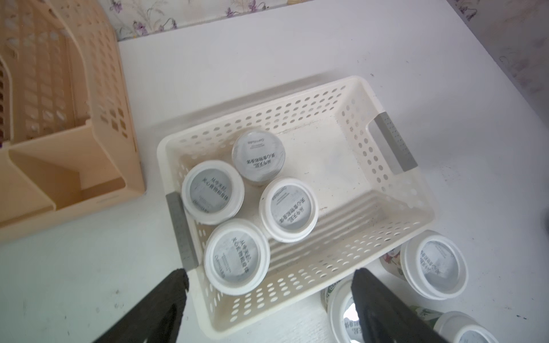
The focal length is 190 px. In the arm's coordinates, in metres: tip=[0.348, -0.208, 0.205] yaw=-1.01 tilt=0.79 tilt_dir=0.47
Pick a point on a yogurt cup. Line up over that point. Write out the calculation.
Yogurt cup: pixel (427, 261)
Spot straight below the gripper: (261, 255)
Error right in the image ~ 0.203 m
Error up in the image ~ -0.009 m
Image right, in the arm's axes = (cos(yaw), sin(yaw)) = (cos(-1.01), sin(-1.01)) = (0.532, -0.847)
Image up, in the arm's axes = (-sin(yaw), cos(yaw)) = (0.847, 0.532)
Move = error right * image right + error up * image up = 0.203 * (0.532, -0.847) + (-0.009) * (0.847, 0.532) = (0.100, -0.177) m
Target = tip + move = (0.348, -0.208) + (0.100, -0.177) = (0.448, -0.385) m
Length of the move = sqrt(0.100**2 + (-0.177)**2) = 0.203 m
Lined up before moving (within 0.02 m)? 0.203 >= 0.02, so no
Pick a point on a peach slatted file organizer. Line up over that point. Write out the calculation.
Peach slatted file organizer: pixel (71, 169)
Spot straight below the gripper: (261, 255)
Error right in the image ~ -0.262 m
Error up in the image ~ 0.102 m
Image right, in the arm's axes = (cos(yaw), sin(yaw)) = (cos(-1.01), sin(-1.01)) = (0.532, -0.847)
Image up, in the arm's axes = (-sin(yaw), cos(yaw)) = (0.847, 0.532)
Move = error right * image right + error up * image up = -0.262 * (0.532, -0.847) + 0.102 * (0.847, 0.532) = (-0.053, 0.276) m
Target = tip + move = (0.348, -0.208) + (-0.053, 0.276) = (0.295, 0.068) m
Length of the move = sqrt((-0.053)**2 + 0.276**2) = 0.281 m
Lined up before moving (within 0.02 m)? 0.281 >= 0.02, so no
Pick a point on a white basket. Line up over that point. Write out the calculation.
White basket: pixel (376, 205)
Spot straight below the gripper: (261, 255)
Error right in the image ~ 0.188 m
Error up in the image ~ 0.063 m
Image right, in the arm's axes = (cos(yaw), sin(yaw)) = (cos(-1.01), sin(-1.01)) = (0.532, -0.847)
Image up, in the arm's axes = (-sin(yaw), cos(yaw)) = (0.847, 0.532)
Move = error right * image right + error up * image up = 0.188 * (0.532, -0.847) + 0.063 * (0.847, 0.532) = (0.153, -0.126) m
Target = tip + move = (0.348, -0.208) + (0.153, -0.126) = (0.501, -0.334) m
Length of the move = sqrt(0.153**2 + (-0.126)**2) = 0.198 m
Lined up before moving (within 0.02 m)? 0.198 >= 0.02, so no
